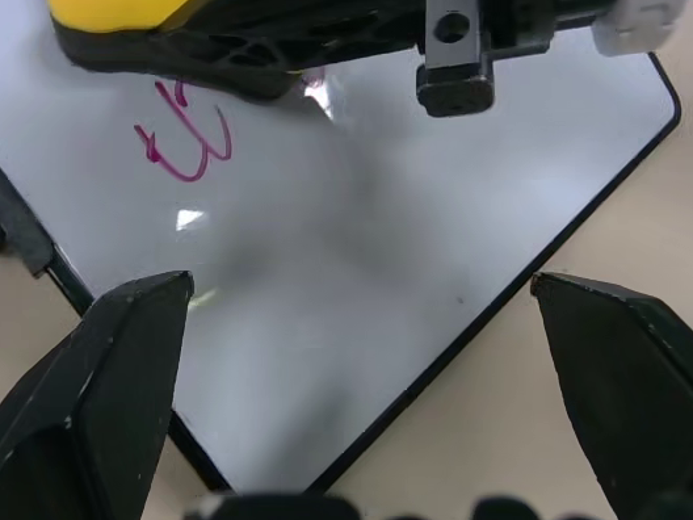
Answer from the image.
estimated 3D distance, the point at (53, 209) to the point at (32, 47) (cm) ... 4.9
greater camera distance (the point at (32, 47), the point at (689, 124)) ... point at (689, 124)
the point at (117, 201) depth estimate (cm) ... 14.4
